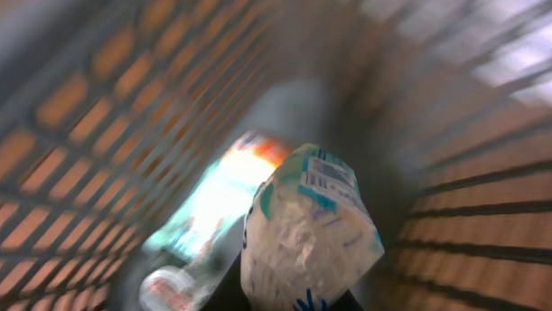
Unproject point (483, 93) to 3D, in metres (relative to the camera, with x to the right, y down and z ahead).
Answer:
(0.176, -0.052, 0.247)

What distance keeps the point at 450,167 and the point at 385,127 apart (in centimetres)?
8.6

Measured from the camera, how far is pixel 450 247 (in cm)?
24.8

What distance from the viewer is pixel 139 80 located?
0.184 metres

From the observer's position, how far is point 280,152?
342mm

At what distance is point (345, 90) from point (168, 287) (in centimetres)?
28.6

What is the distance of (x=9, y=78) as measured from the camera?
0.395ft

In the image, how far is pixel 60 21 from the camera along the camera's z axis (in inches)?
4.93

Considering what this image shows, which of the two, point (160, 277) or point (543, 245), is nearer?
point (543, 245)

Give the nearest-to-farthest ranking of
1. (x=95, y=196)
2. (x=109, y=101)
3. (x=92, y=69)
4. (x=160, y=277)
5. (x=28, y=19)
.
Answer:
(x=28, y=19), (x=92, y=69), (x=109, y=101), (x=95, y=196), (x=160, y=277)

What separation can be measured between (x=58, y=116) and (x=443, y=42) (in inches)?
10.64

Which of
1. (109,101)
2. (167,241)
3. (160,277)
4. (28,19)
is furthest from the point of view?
(167,241)

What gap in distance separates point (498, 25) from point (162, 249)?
0.339 meters

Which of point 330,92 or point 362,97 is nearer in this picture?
point 362,97

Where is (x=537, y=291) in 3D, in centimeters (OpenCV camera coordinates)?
(14.7, 7.7, 16.3)

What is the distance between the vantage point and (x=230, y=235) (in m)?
0.332

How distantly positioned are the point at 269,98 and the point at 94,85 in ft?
0.792

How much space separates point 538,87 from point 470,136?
0.073 meters

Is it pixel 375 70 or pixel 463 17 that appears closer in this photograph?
pixel 463 17

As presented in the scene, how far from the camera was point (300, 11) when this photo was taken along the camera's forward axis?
0.934ft

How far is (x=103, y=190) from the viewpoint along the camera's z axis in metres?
0.215

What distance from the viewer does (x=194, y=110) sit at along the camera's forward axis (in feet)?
0.858

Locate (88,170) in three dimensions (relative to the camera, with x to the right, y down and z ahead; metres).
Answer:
(-0.123, 0.010, 0.190)
